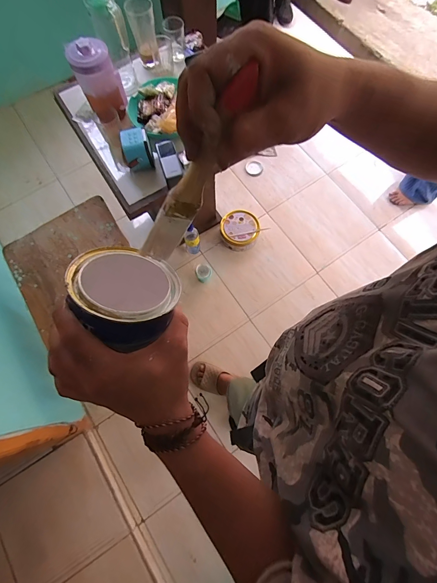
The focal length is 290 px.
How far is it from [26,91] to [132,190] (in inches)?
75.96

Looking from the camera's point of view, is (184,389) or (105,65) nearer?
(184,389)

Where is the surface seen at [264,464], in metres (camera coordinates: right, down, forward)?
(0.064, 0.241, 0.407)

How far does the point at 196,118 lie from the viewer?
18.8 centimetres

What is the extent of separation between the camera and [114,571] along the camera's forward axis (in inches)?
40.07

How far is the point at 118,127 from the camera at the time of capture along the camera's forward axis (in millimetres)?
860

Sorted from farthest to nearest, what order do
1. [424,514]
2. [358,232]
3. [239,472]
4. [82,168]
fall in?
[82,168] > [358,232] > [239,472] > [424,514]

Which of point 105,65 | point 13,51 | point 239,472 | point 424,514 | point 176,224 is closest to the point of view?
point 424,514

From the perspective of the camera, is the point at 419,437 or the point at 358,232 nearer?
the point at 419,437

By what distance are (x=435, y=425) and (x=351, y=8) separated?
2.88m

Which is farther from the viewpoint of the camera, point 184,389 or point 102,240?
point 102,240

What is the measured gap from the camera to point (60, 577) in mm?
999

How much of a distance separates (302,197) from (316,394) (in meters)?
1.33

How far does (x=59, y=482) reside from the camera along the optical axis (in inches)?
47.02

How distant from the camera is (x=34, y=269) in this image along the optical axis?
1.05 meters

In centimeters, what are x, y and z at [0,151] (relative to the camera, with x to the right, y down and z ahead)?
(-128.9, -83.1, 172.7)

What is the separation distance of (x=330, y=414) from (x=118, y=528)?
124.4 cm

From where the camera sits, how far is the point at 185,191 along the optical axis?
233 millimetres

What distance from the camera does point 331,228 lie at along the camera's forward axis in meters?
1.43

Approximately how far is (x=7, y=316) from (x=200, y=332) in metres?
0.78

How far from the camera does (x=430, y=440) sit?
0.510 ft

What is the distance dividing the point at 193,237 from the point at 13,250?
68.6 cm

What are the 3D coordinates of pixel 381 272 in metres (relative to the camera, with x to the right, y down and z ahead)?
(0.804, -0.094, 1.439)
